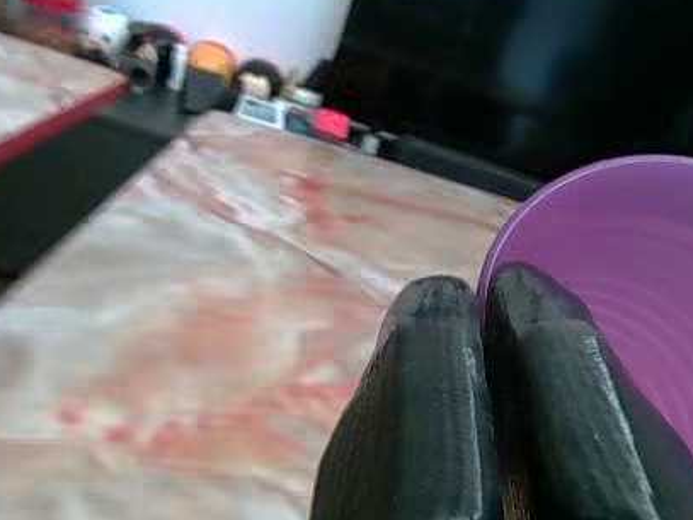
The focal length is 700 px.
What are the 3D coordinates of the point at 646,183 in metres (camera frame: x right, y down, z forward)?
(0.051, -0.013, 0.113)

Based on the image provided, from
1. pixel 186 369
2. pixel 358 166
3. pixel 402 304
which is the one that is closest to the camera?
pixel 402 304

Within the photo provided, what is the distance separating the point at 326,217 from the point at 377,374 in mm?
547

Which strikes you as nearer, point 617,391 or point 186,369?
point 617,391

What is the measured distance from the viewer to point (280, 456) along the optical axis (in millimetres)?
321

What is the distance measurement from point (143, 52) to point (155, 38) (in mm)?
44

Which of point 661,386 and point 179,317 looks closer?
point 661,386

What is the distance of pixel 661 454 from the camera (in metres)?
0.058

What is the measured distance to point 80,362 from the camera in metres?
0.348

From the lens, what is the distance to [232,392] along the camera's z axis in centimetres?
35.6

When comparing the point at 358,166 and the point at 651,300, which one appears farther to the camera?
the point at 358,166

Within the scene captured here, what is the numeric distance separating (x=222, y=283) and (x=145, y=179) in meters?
0.172

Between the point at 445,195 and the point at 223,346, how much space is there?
46.3 cm

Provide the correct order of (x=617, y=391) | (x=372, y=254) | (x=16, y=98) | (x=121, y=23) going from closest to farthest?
(x=617, y=391) < (x=372, y=254) < (x=16, y=98) < (x=121, y=23)

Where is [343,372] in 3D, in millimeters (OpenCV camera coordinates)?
(-1, 65, 399)

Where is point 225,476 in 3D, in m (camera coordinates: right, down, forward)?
(-0.051, 0.092, 0.302)

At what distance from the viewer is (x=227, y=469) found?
305mm

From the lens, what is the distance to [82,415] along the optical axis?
315 millimetres

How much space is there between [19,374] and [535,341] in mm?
310

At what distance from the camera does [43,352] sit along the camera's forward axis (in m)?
0.348

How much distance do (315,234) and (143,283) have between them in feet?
0.581

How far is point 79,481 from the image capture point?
0.280m

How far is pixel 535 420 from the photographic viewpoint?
0.207 ft
